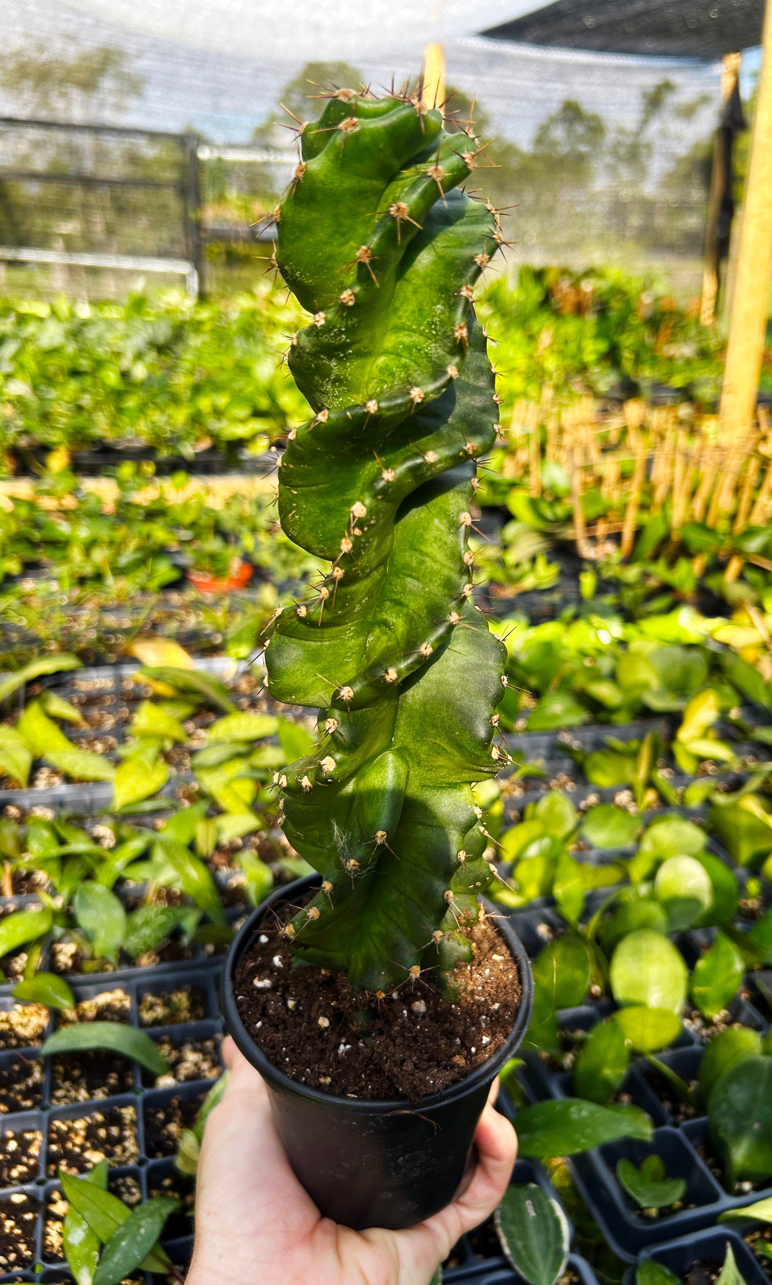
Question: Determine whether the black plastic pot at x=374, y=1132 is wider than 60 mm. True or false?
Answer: true

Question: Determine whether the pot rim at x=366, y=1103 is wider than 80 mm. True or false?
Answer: true

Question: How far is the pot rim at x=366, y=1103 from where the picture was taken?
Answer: ~40.4 cm

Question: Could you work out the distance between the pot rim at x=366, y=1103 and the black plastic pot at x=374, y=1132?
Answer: ~2.1 cm

